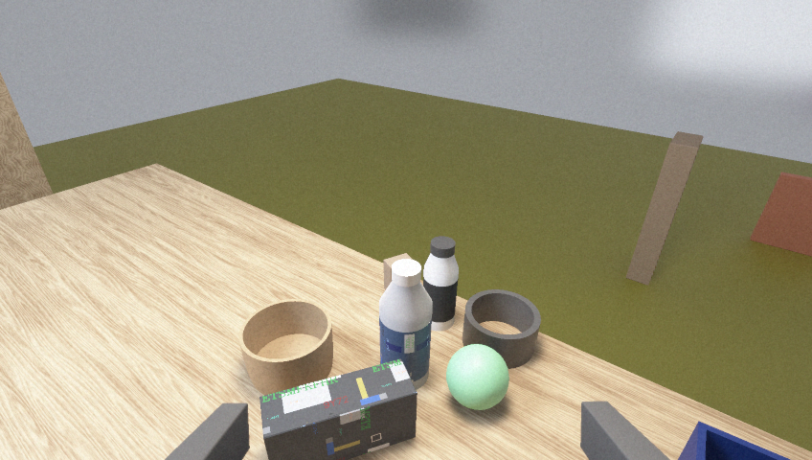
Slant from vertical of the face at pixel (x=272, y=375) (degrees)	1
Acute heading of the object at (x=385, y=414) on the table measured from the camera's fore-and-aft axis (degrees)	69
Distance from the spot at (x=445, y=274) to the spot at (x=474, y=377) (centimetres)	13
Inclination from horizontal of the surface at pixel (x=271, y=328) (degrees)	87
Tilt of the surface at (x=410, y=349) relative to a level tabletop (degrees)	90
